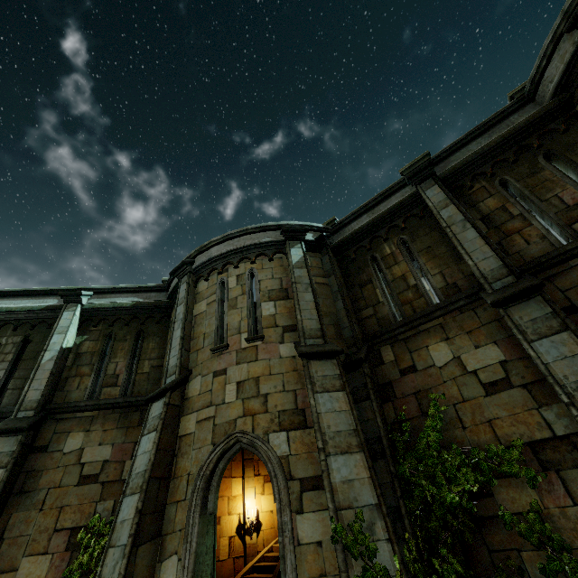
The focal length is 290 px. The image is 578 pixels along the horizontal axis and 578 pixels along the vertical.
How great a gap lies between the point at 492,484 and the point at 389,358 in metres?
2.94

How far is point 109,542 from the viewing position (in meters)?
5.56

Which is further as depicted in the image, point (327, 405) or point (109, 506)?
point (109, 506)

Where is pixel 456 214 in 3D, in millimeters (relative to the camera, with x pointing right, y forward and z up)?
(4185, 7219, 1861)

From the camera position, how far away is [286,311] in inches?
318

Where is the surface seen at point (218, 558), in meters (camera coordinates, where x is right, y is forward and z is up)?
(-2.60, 10.59, -9.88)

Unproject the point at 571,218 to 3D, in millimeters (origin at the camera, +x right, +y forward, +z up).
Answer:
(5863, 6004, 1473)

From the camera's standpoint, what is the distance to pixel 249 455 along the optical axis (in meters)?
13.3

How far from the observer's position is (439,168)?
8570mm

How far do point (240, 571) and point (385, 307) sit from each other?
11.4m

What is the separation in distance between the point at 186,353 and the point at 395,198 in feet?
26.0

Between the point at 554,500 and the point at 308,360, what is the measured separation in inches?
174

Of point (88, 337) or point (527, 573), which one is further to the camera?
point (88, 337)

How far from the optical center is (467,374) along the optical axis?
5840 millimetres

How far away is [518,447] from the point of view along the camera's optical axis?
187 inches

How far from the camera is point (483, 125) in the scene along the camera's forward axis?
8070mm

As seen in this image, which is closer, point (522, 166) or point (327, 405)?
point (327, 405)

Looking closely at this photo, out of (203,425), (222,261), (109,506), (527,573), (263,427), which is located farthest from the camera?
(222,261)

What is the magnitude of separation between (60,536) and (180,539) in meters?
3.60

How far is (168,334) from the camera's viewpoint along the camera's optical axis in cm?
1041

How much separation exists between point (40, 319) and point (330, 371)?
10568 mm

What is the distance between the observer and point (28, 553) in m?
6.40

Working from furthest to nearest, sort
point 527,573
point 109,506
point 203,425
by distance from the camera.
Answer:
point 109,506 → point 203,425 → point 527,573
